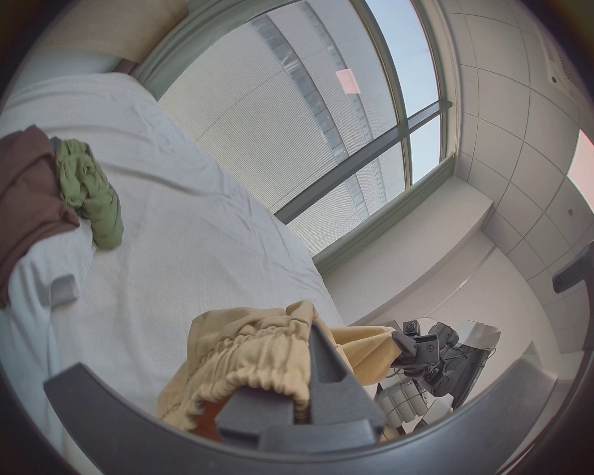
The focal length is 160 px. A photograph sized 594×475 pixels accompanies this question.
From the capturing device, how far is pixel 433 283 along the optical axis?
197.9 cm

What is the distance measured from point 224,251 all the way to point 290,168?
3.445 feet

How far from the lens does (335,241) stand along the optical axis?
190.0 cm

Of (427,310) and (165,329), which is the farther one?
(427,310)

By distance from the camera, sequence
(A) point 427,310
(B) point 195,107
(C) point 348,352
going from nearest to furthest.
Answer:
1. (C) point 348,352
2. (B) point 195,107
3. (A) point 427,310

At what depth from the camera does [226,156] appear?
1006 millimetres

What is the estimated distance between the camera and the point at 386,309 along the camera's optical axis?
6.542 feet

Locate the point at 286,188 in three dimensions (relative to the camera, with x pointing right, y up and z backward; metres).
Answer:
(-0.093, 0.442, -1.401)

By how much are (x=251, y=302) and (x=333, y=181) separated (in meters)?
1.281

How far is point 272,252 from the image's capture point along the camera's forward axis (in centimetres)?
79.8

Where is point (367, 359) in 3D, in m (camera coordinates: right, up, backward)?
(0.094, -0.164, -0.172)

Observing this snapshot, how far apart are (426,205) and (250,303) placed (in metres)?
2.562

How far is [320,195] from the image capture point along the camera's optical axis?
4.709 feet

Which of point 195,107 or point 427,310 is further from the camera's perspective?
point 427,310

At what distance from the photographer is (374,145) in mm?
1337

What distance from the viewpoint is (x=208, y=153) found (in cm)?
84.8

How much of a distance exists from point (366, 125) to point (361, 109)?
169 mm

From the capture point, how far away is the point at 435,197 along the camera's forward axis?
6.160 feet

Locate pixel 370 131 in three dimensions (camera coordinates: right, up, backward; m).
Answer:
(0.702, 1.021, -1.287)

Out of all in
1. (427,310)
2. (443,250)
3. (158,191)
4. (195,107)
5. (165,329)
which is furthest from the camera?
(427,310)

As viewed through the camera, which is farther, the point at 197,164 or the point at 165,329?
the point at 197,164

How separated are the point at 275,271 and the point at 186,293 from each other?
0.437 meters

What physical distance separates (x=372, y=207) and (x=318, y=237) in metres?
0.784
